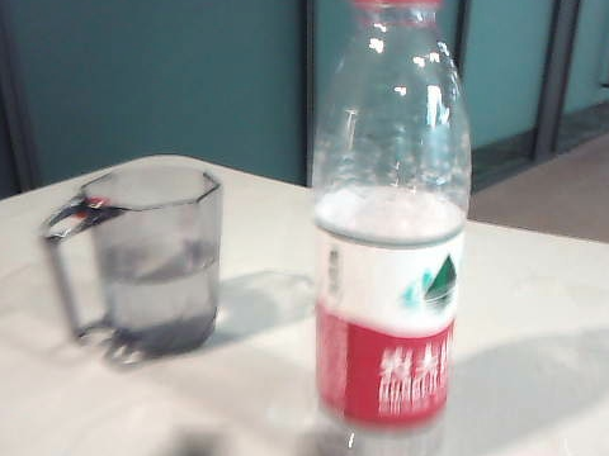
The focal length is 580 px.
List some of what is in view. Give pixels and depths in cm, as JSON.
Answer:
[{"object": "bottle", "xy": [390, 207], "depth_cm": 21.0}]

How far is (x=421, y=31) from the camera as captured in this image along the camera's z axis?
204 millimetres

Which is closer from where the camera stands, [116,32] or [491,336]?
[491,336]

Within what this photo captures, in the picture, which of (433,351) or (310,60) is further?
(310,60)

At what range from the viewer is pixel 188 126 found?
173.8 cm

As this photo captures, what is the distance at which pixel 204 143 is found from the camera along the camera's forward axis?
1.798 m

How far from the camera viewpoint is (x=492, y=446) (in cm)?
29.0

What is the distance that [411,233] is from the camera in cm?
21.2

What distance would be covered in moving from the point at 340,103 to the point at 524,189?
3148 mm

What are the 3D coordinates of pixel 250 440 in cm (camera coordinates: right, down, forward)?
(-2.7, 10.8, 29.7)

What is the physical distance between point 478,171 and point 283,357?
2.964m

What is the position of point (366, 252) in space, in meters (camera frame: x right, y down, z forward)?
(0.023, 0.009, 0.218)

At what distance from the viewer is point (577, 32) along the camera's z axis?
3465 mm

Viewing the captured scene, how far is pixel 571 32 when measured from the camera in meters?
3.385

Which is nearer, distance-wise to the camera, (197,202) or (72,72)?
(197,202)

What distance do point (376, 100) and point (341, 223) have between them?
0.048 meters

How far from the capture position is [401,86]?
202 millimetres

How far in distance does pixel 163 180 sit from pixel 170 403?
14.2 centimetres
